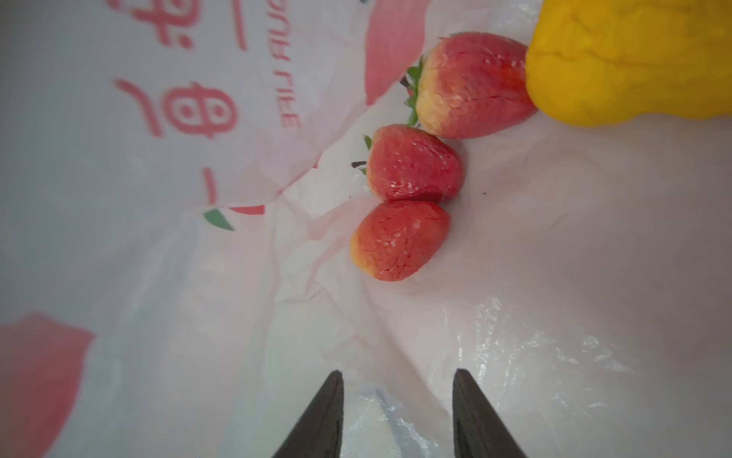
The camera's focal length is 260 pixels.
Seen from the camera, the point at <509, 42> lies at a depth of 12.5 cm.
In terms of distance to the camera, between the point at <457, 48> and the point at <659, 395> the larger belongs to the point at <457, 48>.
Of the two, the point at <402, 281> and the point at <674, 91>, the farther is the point at <402, 281>.
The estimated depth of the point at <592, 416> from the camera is 11.4 cm.
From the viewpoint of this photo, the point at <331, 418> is 7.5 cm away.
